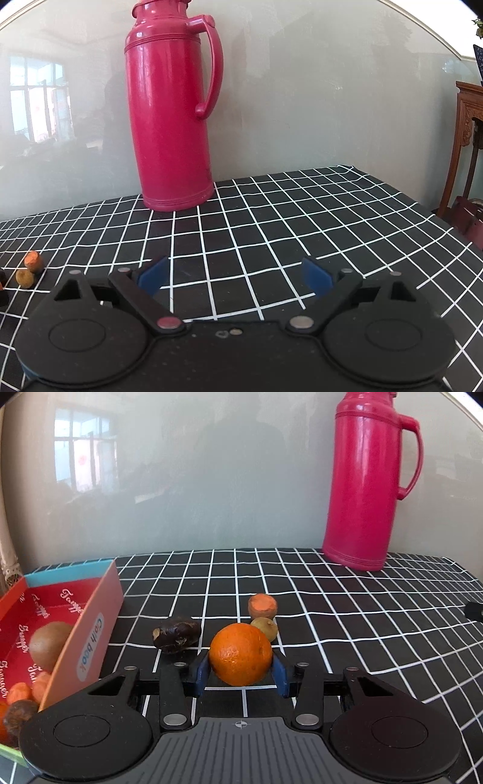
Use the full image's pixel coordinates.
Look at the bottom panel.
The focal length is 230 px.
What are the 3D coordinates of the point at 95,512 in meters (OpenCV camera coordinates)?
(-0.310, -0.186, 0.382)

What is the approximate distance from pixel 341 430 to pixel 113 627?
44.9 cm

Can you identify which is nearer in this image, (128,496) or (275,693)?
(275,693)

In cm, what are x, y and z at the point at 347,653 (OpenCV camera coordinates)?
(10.5, 5.3, 20.2)

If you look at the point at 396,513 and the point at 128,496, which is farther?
the point at 396,513

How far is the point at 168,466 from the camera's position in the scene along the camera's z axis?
1.167 ft

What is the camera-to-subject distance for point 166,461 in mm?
350

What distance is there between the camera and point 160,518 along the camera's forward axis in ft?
1.337

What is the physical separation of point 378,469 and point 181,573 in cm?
36.5

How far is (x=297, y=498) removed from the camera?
0.405 meters

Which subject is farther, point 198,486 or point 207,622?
point 198,486

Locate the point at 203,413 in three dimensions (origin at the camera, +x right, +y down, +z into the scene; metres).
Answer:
(-0.070, -0.341, 0.305)

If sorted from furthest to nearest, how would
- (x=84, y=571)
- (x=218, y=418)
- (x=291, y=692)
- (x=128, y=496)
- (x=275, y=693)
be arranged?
(x=128, y=496), (x=218, y=418), (x=84, y=571), (x=275, y=693), (x=291, y=692)

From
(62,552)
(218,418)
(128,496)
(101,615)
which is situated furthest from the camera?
(62,552)

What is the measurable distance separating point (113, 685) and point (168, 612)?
17.8 centimetres

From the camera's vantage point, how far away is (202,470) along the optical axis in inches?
14.43

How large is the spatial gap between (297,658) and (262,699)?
0.055 metres

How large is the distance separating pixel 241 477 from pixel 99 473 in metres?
0.294

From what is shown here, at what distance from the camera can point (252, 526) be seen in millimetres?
431

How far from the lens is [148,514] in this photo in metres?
0.401

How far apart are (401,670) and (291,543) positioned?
0.340m

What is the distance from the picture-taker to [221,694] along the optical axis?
167mm

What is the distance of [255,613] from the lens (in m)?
0.224
